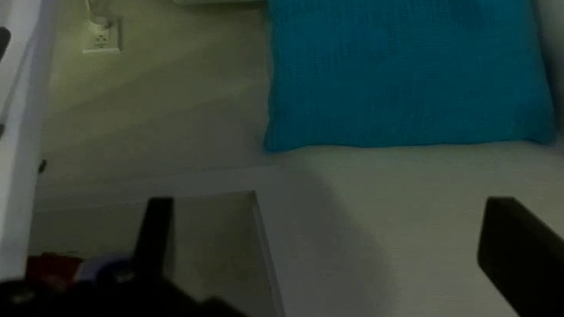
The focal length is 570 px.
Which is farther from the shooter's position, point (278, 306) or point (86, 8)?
point (86, 8)

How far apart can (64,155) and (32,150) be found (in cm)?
63.1

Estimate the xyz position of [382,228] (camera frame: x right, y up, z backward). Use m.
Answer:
(0.138, -0.098, -0.815)

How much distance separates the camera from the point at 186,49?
1013 millimetres

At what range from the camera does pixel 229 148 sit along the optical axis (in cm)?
87.3

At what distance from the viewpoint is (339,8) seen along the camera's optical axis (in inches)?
35.78

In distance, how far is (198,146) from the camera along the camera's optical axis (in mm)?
869

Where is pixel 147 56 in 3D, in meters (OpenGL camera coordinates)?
(-0.240, 0.183, -0.989)

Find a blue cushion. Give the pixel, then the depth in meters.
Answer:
(401, 14), 0.921 meters

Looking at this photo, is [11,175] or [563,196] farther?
[563,196]

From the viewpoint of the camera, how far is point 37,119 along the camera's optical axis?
24.7cm

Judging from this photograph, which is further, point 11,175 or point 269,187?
point 269,187

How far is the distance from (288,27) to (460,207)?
1.242 feet

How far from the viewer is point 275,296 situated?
727 millimetres

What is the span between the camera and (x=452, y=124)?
0.922 m

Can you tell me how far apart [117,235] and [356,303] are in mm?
319

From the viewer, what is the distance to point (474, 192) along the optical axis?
0.877m

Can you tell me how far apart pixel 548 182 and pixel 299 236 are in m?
0.407
